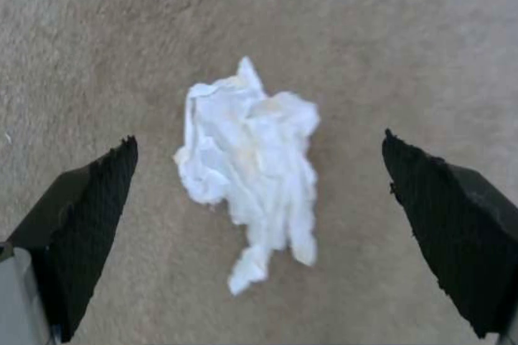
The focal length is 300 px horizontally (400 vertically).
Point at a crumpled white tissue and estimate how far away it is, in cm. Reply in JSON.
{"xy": [253, 166], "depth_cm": 20.1}
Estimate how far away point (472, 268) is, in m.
0.079
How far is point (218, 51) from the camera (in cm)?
21.4
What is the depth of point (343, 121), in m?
0.212
